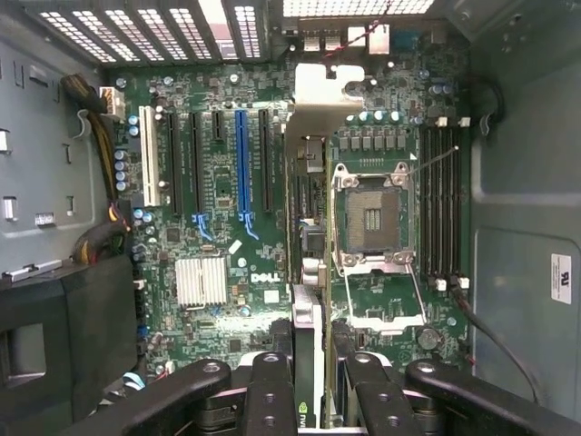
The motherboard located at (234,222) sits 0.325m from the camera.
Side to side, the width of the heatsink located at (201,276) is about 0.045m.
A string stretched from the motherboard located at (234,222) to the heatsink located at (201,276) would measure 0.057m.
